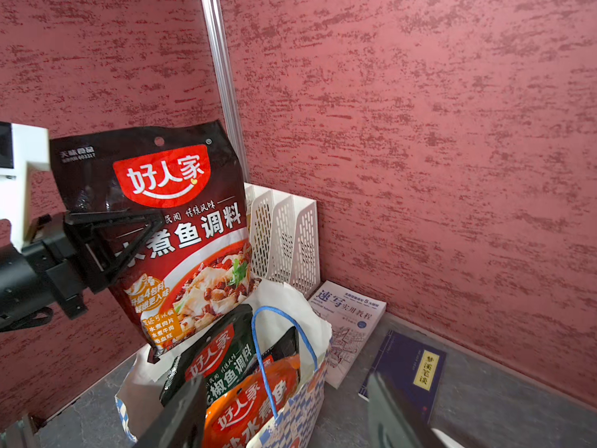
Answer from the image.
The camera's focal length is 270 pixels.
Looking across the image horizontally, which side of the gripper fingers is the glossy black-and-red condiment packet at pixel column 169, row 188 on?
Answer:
left
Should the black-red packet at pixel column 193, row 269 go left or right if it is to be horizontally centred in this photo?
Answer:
right
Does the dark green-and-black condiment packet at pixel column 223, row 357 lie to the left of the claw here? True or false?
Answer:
true
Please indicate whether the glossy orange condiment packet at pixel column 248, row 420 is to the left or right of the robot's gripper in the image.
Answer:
left
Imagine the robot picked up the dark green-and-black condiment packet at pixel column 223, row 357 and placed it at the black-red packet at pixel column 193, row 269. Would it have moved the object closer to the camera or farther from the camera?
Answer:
closer
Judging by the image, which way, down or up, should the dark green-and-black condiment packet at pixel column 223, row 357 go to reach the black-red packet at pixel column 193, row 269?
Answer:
up
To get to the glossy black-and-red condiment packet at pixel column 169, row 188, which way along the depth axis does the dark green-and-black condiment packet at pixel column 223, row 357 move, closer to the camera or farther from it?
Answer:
closer
